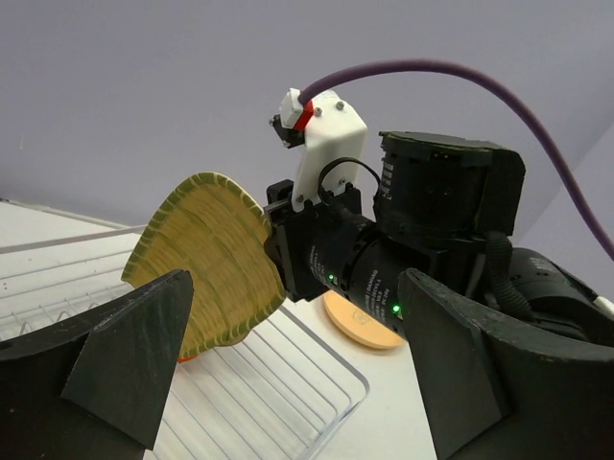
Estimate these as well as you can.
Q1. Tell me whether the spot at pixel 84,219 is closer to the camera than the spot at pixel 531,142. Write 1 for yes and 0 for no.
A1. 1

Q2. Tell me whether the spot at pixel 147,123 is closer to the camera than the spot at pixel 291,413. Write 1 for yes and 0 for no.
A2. 0

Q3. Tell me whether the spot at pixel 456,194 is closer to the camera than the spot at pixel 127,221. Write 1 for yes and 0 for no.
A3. 1

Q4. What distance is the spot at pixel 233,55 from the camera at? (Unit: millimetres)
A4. 627

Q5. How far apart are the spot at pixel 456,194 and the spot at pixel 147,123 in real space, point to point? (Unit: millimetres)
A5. 616

